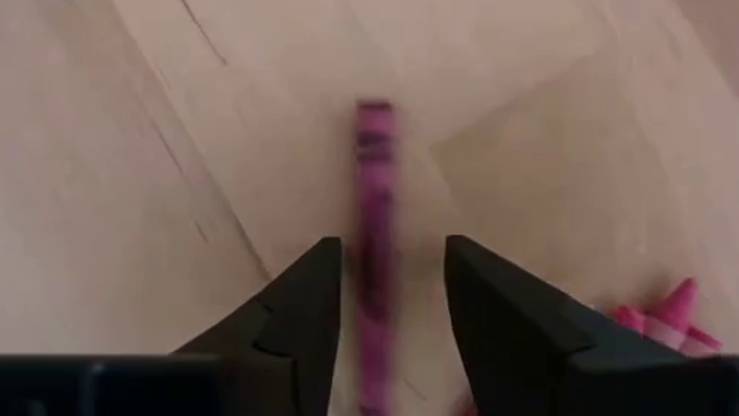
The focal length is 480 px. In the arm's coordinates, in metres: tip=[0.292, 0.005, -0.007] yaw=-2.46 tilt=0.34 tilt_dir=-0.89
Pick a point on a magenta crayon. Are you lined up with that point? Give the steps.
Magenta crayon: pixel (374, 251)
Spot straight below the gripper: (398, 250)
Gap right in the image ~ -0.006 m
Gap up in the image ~ -0.001 m
Image right, in the arm's axes = (cos(yaw), sin(yaw)) = (cos(-2.46), sin(-2.46)) = (-0.777, -0.630)
Image up, in the arm's axes = (-sin(yaw), cos(yaw)) = (0.630, -0.777)
Move = gap right * image right + gap up * image up = -0.006 * (-0.777, -0.630) + (-0.001) * (0.630, -0.777) = (0.004, 0.005) m
Target = tip + move = (0.292, 0.005) + (0.004, 0.005) = (0.296, 0.010) m
Distance to move = sqrt(0.004**2 + 0.005**2) = 0.006 m
Lined up (within 0.02 m)? 0.006 < 0.02, so yes
